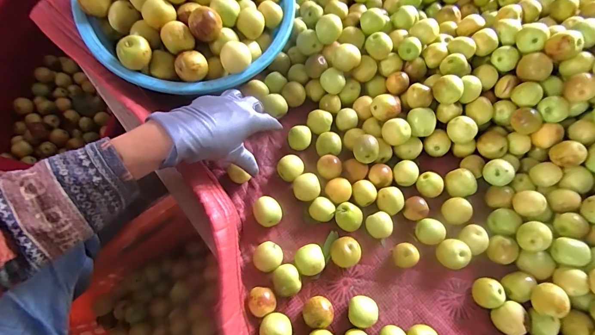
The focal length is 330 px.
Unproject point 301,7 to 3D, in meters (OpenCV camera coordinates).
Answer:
(0.006, -0.249, 0.519)

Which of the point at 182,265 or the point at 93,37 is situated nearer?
the point at 93,37

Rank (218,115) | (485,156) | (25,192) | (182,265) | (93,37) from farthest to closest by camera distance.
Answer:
1. (182,265)
2. (485,156)
3. (93,37)
4. (218,115)
5. (25,192)

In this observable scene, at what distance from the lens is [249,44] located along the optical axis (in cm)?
42.4

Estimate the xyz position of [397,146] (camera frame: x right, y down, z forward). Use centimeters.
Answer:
(13.4, -2.8, 44.5)

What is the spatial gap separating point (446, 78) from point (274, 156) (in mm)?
247

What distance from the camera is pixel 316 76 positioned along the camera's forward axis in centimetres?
47.5

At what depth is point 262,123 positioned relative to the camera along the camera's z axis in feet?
1.264

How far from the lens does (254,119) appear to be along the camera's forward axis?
1.208 feet

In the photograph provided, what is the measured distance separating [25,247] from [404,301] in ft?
1.257

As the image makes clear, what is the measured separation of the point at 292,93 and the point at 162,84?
0.174 meters

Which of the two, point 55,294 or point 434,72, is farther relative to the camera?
point 434,72

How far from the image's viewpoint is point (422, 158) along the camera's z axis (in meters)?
0.465

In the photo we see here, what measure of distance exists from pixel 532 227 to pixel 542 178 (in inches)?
2.94

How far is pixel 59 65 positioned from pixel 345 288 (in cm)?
82.6

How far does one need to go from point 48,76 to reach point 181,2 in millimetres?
568

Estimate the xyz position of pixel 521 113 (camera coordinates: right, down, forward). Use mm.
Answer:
(284, -68, 421)

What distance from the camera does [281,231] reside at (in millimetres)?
420

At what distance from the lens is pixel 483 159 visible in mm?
443

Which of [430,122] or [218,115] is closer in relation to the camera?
[218,115]

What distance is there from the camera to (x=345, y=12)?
50.1 cm

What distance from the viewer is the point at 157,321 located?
57.4cm

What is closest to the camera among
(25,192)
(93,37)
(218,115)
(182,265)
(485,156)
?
(25,192)
